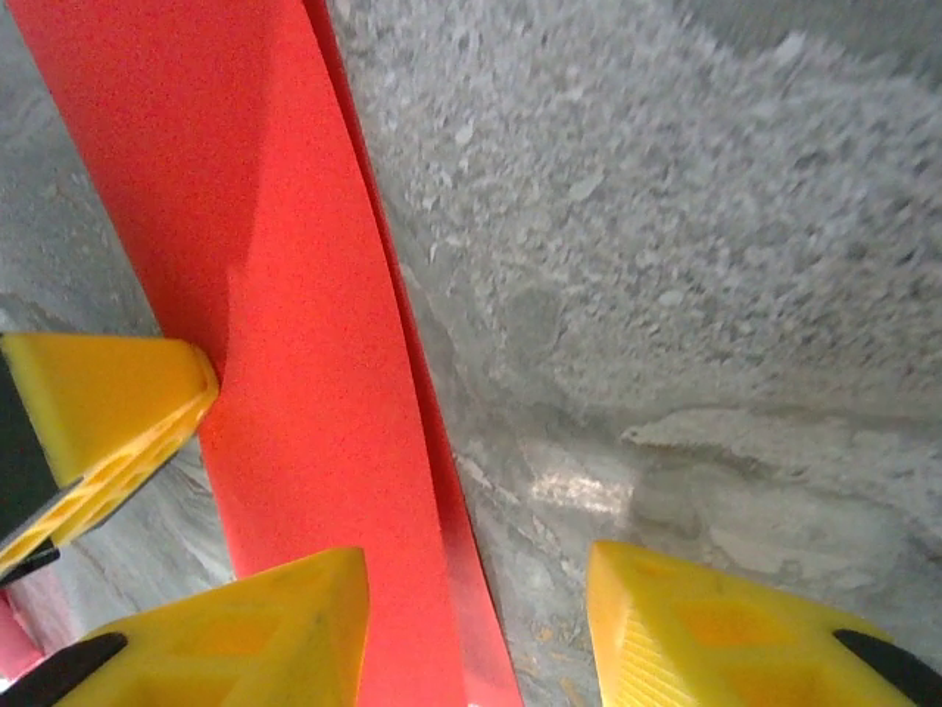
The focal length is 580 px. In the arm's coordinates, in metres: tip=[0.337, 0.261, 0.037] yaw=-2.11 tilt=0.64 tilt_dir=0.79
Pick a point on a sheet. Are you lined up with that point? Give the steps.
Sheet: at (222, 221)
Where the gripper would land if lowered straight down: (540, 515)
Error right in the image: about -0.085 m
Error up in the image: about 0.052 m
Image right, in the arm's axes = (cos(yaw), sin(yaw)) = (cos(-2.11), sin(-2.11)) = (-0.513, -0.858)
Image up, in the arm's axes = (-sin(yaw), cos(yaw)) = (0.858, -0.513)
Move = error right * image right + error up * image up = -0.085 * (-0.513, -0.858) + 0.052 * (0.858, -0.513) = (0.088, 0.046) m
Target = tip + move = (0.337, 0.261) + (0.088, 0.046) = (0.425, 0.307) m
Length of the move = sqrt(0.088^2 + 0.046^2) = 0.099 m
Lined up (within 0.02 m)? 0.099 >= 0.02, so no
